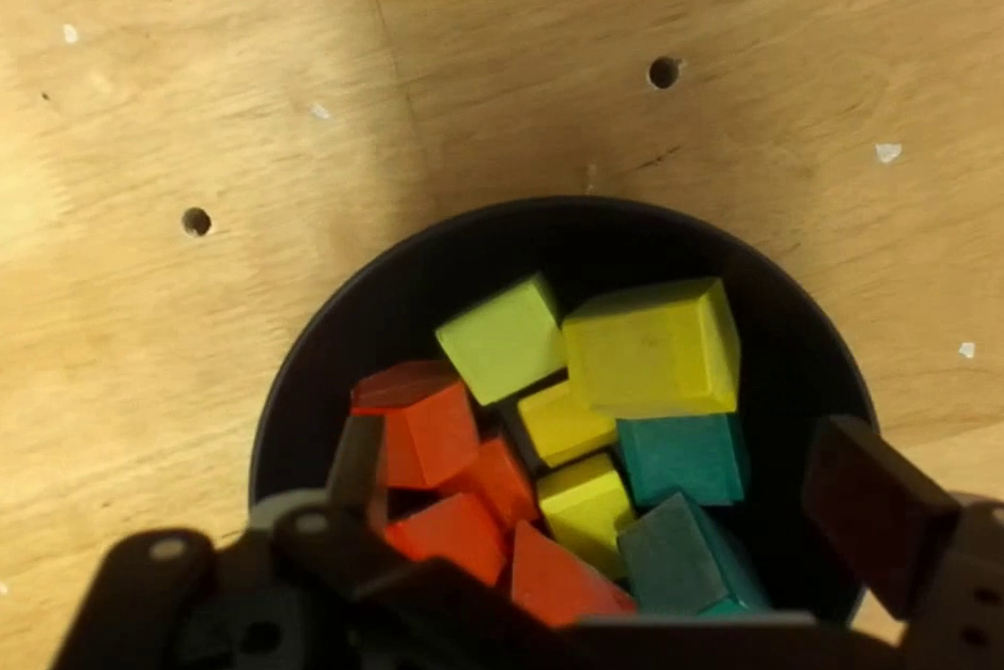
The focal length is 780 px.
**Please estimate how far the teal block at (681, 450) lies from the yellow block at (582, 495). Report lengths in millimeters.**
about 34 mm

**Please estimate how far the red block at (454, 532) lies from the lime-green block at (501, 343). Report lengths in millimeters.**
about 60 mm

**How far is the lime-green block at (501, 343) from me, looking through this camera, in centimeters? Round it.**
about 23 cm

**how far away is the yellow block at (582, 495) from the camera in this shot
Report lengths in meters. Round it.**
about 0.25 m

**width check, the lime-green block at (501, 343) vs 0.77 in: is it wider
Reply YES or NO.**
YES

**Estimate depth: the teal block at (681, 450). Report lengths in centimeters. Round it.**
about 24 cm

